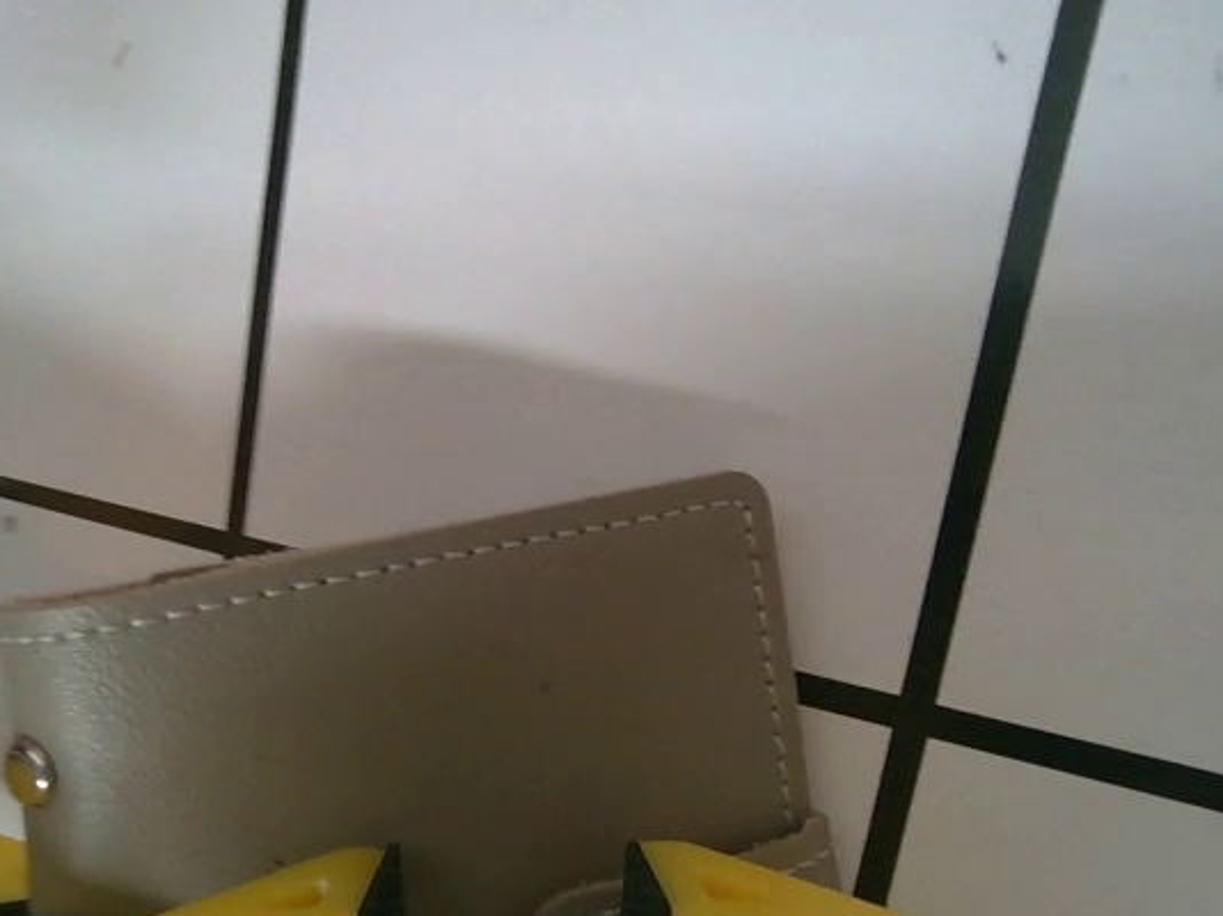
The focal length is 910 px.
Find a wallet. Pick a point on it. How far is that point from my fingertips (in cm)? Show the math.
Where the fingertips would meet: at (514, 893), depth ≈ 9.3 cm
Wallet: at (511, 697), depth ≈ 9.6 cm
Forward = object depth − fingertip depth = 9.6 − 9.3 = 0.3 cm
Right of the fingertips ≈ 0.0 cm
Down from the fingertips ≈ -2.0 cm
Total distance = √(forward² + right² + down²) = √(0.3² + 0.0² + (-2.0)²) = 2.0 cm
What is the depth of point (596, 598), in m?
0.098
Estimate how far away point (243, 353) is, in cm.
13.9
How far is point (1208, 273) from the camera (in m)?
0.090
